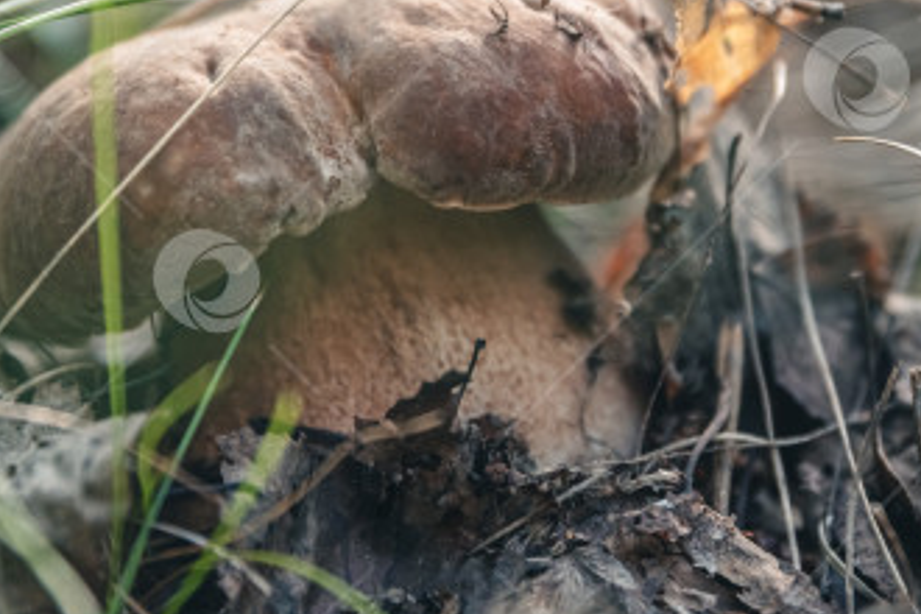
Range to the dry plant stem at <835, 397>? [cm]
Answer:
About 19.3cm from the camera.
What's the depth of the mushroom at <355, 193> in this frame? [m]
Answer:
Maybe 0.182m.
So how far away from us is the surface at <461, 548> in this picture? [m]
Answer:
The camera is 0.174m from the surface at <461, 548>.
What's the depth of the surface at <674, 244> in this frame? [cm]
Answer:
It's about 20.5cm away.
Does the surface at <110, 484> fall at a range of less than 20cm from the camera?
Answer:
Yes
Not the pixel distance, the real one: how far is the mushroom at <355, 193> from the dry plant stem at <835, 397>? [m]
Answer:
The distance is about 0.060m.
